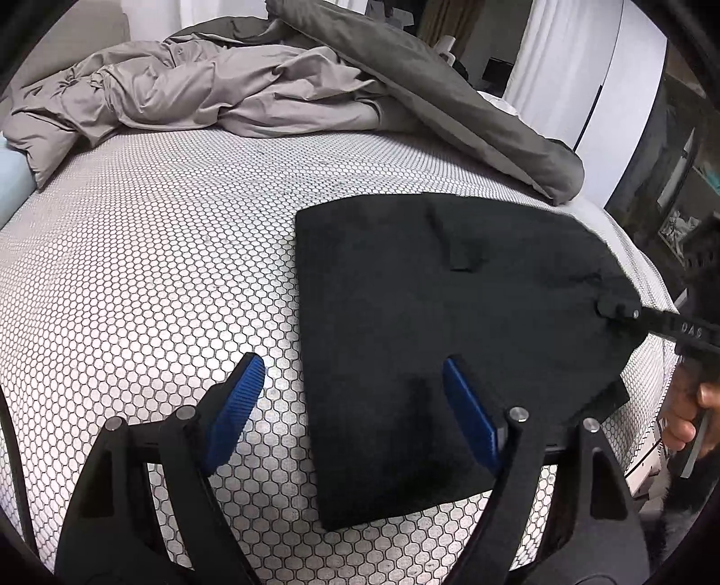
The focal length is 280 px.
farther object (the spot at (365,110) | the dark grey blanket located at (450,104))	spot at (365,110)
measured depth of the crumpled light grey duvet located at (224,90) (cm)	42.3
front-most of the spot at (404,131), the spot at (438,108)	spot at (438,108)
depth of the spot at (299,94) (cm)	45.9
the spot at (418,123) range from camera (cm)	54.7
